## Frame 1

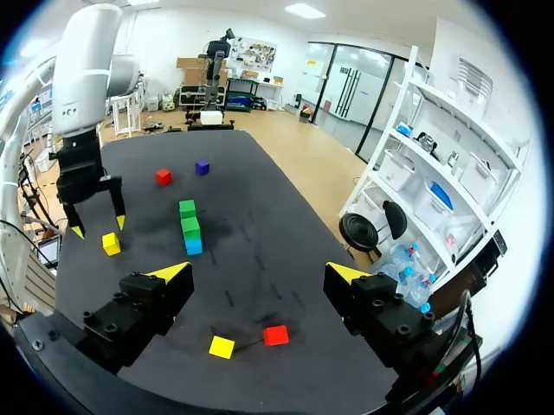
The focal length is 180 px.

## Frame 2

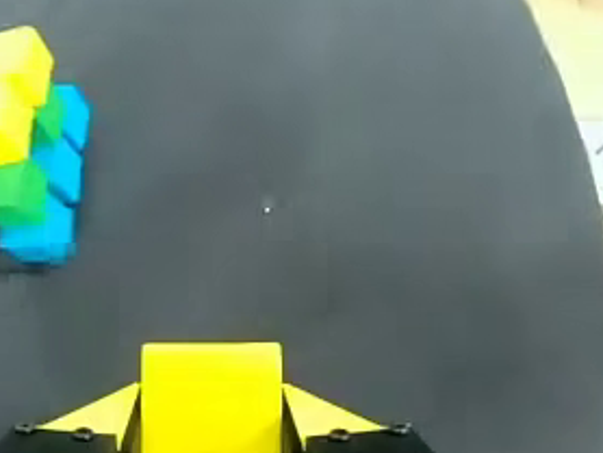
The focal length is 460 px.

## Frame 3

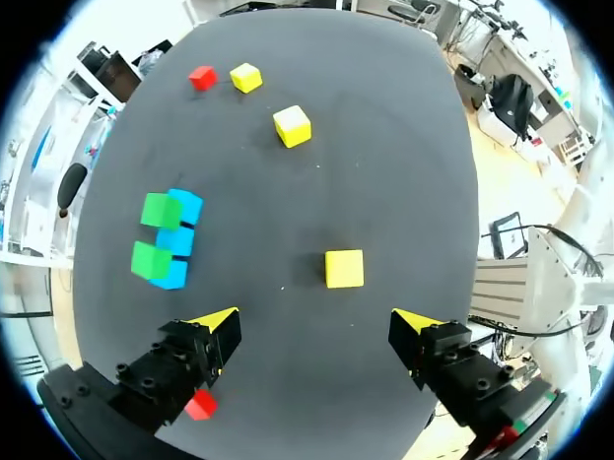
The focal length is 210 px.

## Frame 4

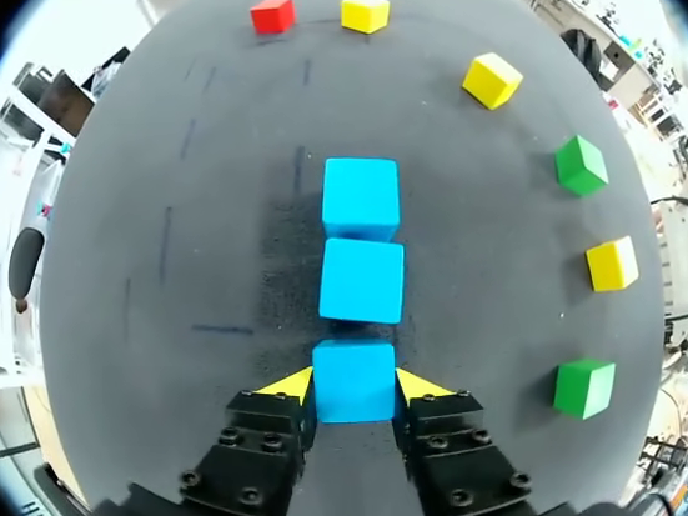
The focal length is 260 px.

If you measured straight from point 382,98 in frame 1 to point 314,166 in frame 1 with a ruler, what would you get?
Somewhere around 1.83 m.

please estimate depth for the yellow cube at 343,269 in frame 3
About 0.16 m.

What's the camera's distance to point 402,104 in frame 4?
About 0.15 m from the camera.

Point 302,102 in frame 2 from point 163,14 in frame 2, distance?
About 0.13 m, straight-line.

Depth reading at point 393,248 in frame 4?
Looks like 0.10 m.

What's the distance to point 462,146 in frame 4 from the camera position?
Looks like 0.14 m.

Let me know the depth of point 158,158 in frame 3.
It's about 0.23 m away.

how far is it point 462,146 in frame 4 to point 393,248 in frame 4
Approximately 0.10 m.

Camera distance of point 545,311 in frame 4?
0.12 m, roughly.

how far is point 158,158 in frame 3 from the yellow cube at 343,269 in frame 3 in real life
About 0.29 m apart.

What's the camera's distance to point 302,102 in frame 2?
Around 0.27 m.

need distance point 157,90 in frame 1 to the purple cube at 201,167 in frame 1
It's about 3.41 m.

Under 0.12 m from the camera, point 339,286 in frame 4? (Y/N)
Y.

